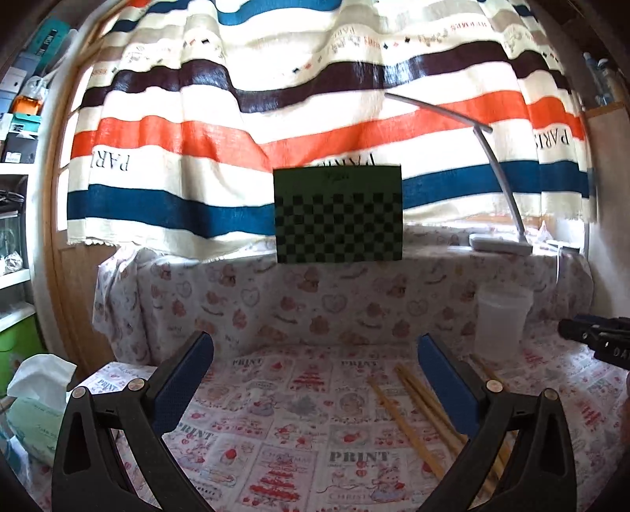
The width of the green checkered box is 17.0 cm.
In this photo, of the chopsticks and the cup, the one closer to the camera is the chopsticks.
